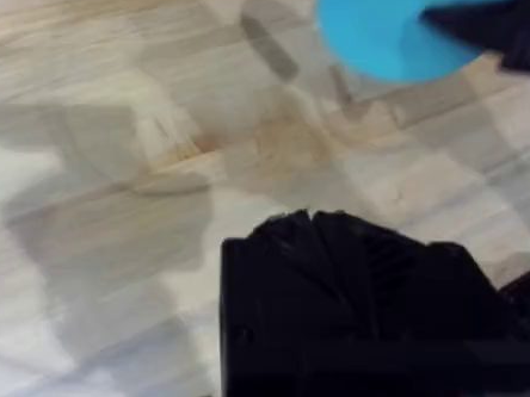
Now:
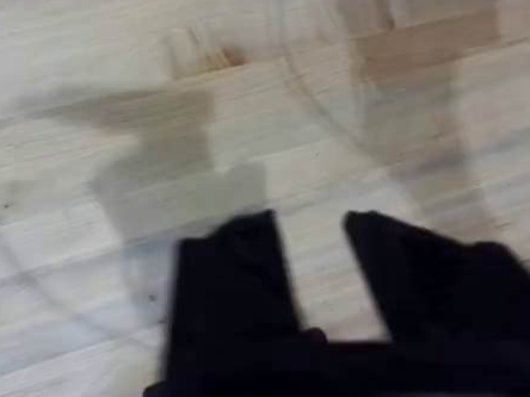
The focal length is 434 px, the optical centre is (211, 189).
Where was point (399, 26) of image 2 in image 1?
[356, 100]
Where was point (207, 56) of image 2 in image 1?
[176, 146]
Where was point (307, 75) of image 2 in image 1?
[275, 155]
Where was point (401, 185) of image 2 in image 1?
hidden
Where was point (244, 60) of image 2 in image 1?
[214, 146]
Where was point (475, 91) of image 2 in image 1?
[426, 154]
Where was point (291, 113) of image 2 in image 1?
[263, 194]
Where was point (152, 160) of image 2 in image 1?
[126, 259]
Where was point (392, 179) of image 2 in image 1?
hidden
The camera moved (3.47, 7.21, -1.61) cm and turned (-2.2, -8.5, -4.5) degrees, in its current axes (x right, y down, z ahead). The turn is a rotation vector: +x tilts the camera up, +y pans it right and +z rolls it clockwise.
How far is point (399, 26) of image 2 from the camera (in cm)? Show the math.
Same point in image 1: (356, 100)
Lens distortion: small
Without the rotation = (356, 100) rotated by (2.2, 8.5, 4.5) degrees = (441, 91)
Shift in y = 91 - 26 = 65 px
Pixels from centre = 91 - 189 = -98 px
Depth = (focal length * move down - pixels from centre * move ahead) / shift = (434 * 7.21 - (-98) * (-1.61)) / 65 = (3129.14 - 157.78) / 65 = 2971.36 / 65 = 45.7 cm
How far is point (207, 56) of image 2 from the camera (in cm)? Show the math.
Same point in image 1: (176, 146)
Lens distortion: small
Without the rotation = (176, 146) rotated by (2.2, 8.5, 4.5) degrees = (245, 129)
Shift in y = 129 - 56 = 73 px
Pixels from centre = 129 - 189 = -60 px
Depth = (focal length * move down - pixels from centre * move ahead) / shift = (434 * 7.21 - (-60) * (-1.61)) / 73 = (3129.14 - 96.6) / 73 = 3032.54 / 73 = 41.5 cm
